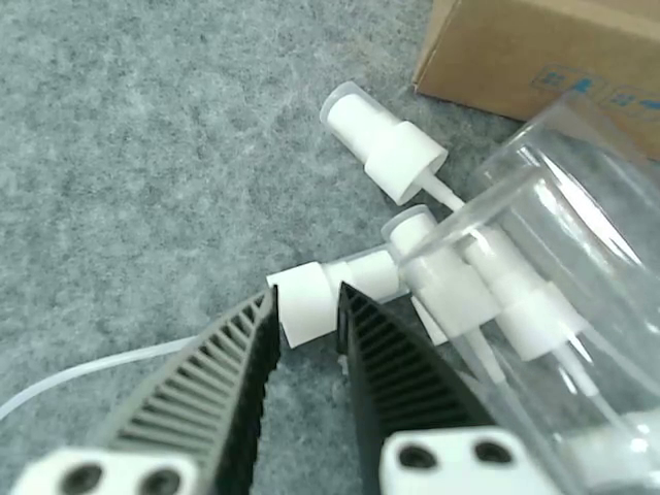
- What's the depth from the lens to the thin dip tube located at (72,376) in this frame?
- ~15.7cm
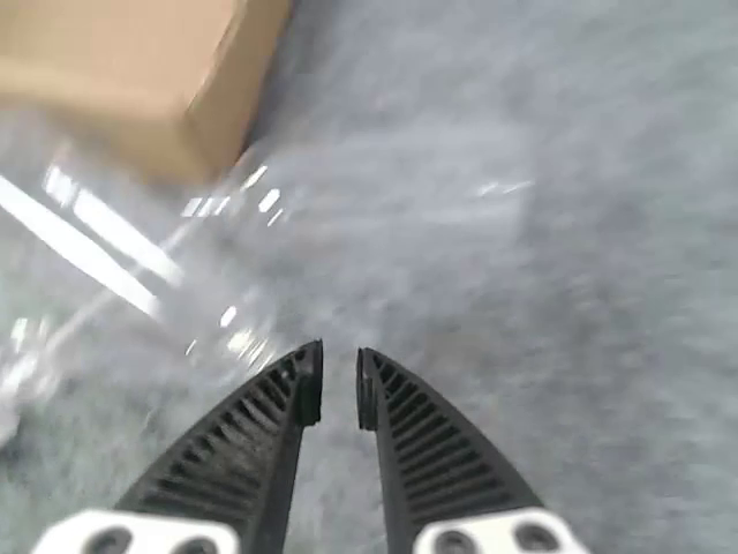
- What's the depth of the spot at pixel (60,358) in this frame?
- ~18.8cm
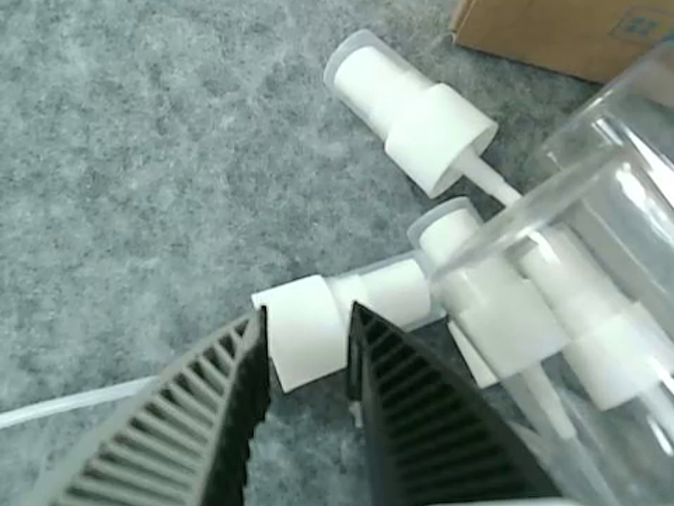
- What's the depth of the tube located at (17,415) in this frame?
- ~15.8cm
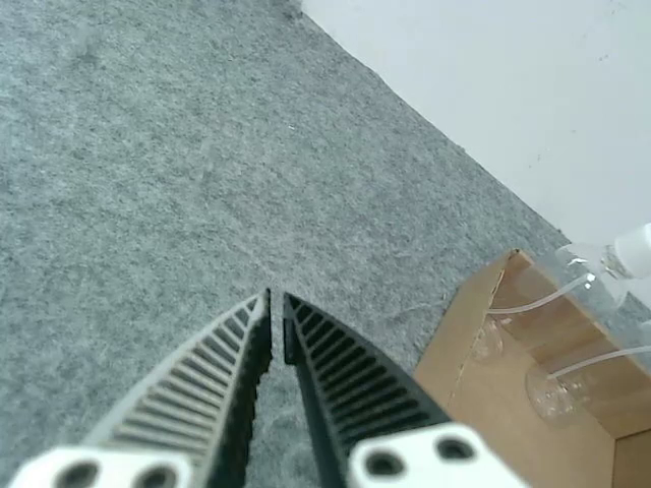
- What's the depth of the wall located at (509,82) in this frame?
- ~39.1cm
